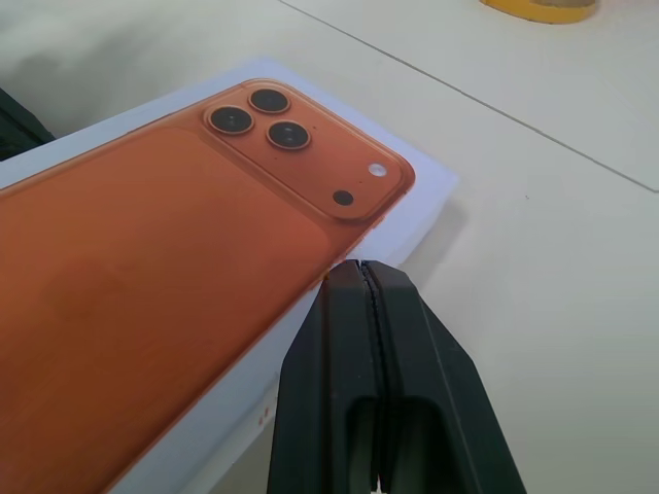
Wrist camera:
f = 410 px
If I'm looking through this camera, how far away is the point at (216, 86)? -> About 14.9 centimeters.
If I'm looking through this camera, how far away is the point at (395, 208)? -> About 12.4 centimeters.
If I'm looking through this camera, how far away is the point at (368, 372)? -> About 6.0 centimeters.
